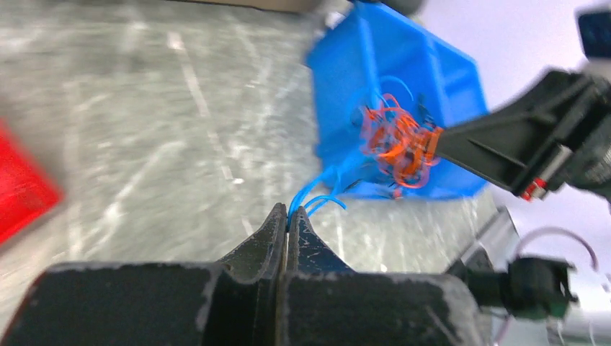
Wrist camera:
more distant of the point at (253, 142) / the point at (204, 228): the point at (253, 142)
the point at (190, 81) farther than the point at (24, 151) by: 9.7 cm
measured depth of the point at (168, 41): 32.9 cm
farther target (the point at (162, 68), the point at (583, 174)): the point at (162, 68)
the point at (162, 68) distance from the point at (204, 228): 17.1 cm
